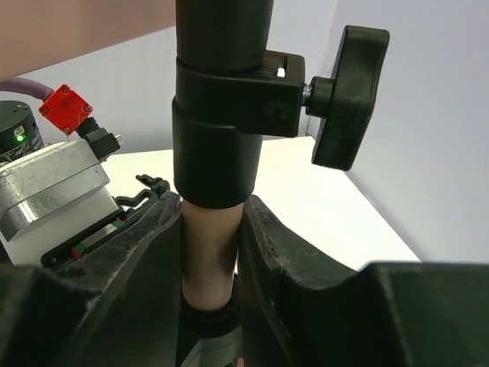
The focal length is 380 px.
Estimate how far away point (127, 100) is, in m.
0.75
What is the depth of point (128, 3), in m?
0.12
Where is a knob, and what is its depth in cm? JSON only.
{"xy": [339, 97], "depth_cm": 9.1}
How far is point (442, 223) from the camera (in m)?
0.57
